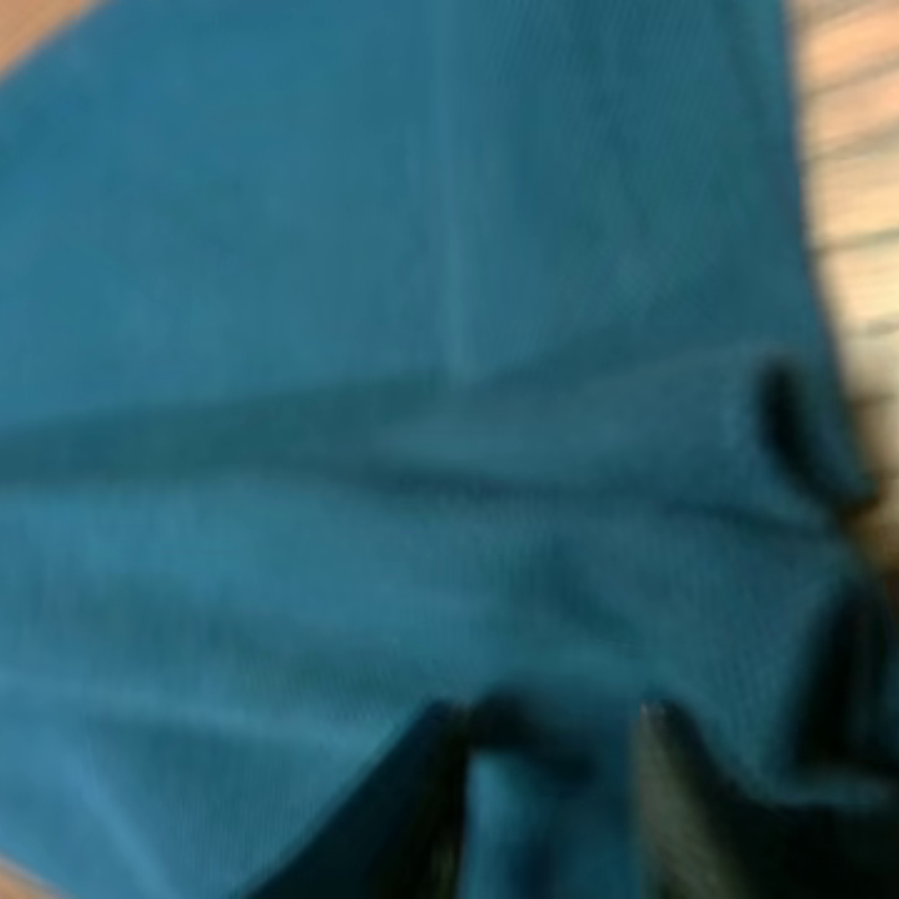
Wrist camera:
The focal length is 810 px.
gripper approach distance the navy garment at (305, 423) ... 6 cm
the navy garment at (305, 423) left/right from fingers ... Left by 4 cm
